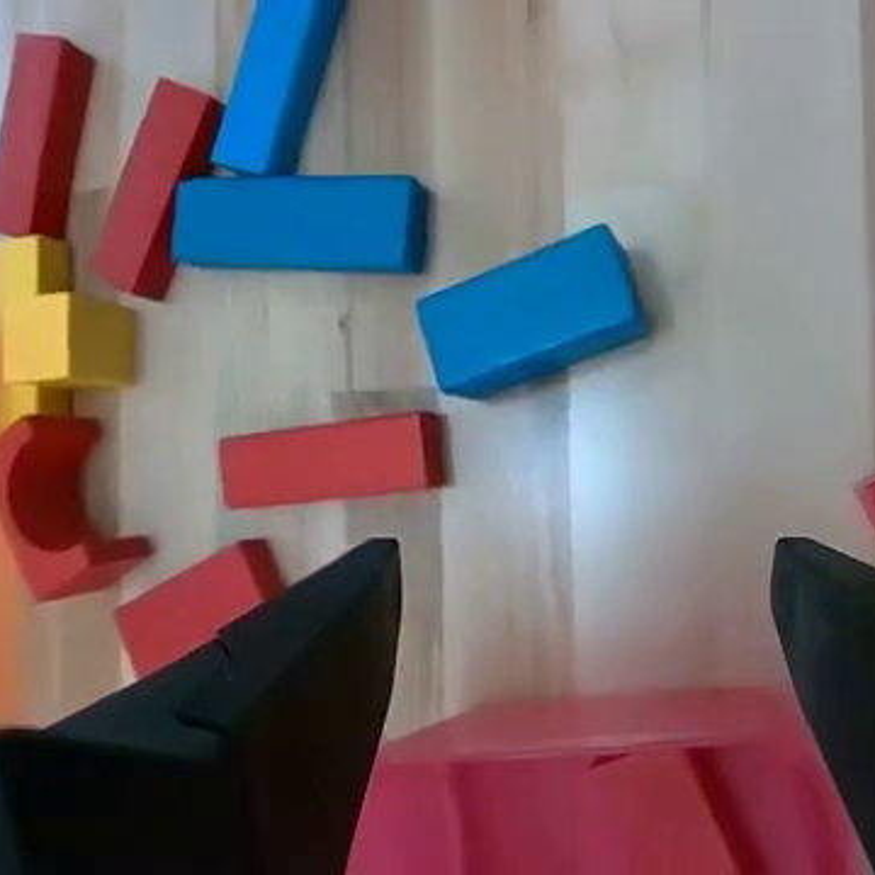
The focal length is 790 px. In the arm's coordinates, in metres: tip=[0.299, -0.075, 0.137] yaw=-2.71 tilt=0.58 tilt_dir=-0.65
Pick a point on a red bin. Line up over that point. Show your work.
Red bin: at (603, 783)
Where the gripper would land: (676, 573)
Error right in the image: about -0.022 m
Error up in the image: about -0.059 m
Image right, in the arm's axes = (cos(yaw), sin(yaw)) = (cos(-2.71), sin(-2.71)) = (-0.908, -0.418)
Image up, in the arm's axes = (-sin(yaw), cos(yaw)) = (0.418, -0.908)
Move = error right * image right + error up * image up = -0.022 * (-0.908, -0.418) + (-0.059) * (0.418, -0.908) = (-0.005, 0.063) m
Target = tip + move = (0.299, -0.075) + (-0.005, 0.063) = (0.294, -0.012) m
Distance to move = sqrt((-0.005)^2 + 0.063^2) = 0.063 m
Already lined up (within 0.02 m)? 0.063 >= 0.02, so no
